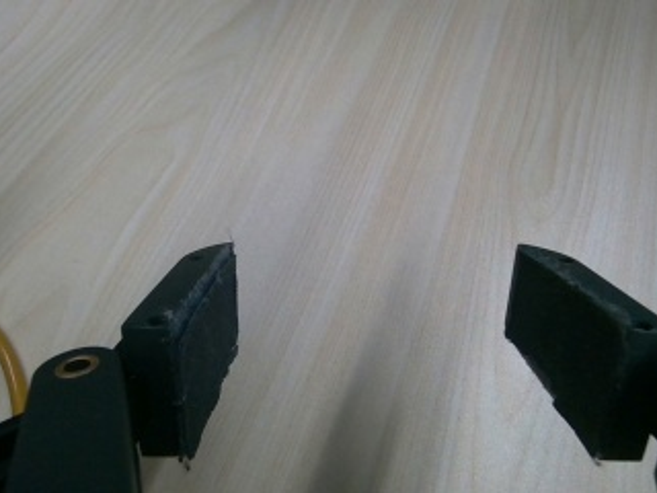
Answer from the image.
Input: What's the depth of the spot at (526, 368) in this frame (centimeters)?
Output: 16 centimeters.
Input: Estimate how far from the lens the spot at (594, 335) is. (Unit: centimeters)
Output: 7 centimeters.
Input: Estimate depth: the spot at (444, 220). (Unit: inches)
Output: 7 inches.
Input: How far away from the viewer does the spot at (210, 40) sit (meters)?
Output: 0.24 meters.
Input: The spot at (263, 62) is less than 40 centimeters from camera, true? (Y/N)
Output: Y.
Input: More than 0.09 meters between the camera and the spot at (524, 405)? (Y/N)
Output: Y.
